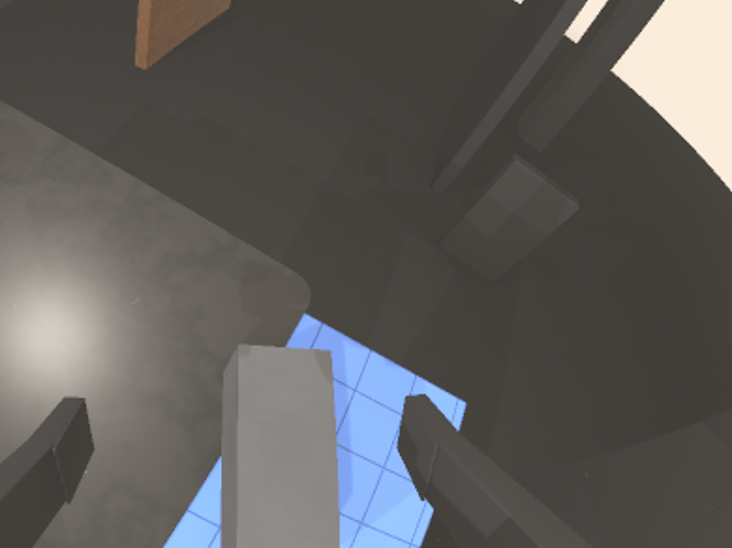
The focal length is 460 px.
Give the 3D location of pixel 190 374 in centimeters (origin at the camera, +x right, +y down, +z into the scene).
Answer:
(-9.1, 5.4, 22.7)

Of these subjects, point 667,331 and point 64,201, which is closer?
point 64,201

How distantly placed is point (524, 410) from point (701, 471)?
47.34 inches

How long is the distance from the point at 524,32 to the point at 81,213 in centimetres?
145.7

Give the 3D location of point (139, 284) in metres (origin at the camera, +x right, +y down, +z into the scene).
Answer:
(-0.126, 0.006, 0.238)

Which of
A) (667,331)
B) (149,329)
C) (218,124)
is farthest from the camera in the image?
(667,331)

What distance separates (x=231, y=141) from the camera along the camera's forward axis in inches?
54.20

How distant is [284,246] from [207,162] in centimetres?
35.7

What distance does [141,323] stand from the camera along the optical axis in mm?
228

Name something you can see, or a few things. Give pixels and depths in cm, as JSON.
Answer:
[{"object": "block", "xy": [278, 466], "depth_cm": 18.2}]

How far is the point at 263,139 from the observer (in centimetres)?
143.5

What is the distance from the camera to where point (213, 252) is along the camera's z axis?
26.8cm

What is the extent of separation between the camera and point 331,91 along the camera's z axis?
1.713 m

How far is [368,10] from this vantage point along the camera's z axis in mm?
2252

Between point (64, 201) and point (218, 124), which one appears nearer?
point (64, 201)

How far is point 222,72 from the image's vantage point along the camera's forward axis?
1.533 metres

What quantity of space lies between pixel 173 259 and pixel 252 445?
12.8 cm

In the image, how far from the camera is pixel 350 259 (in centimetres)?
133.6
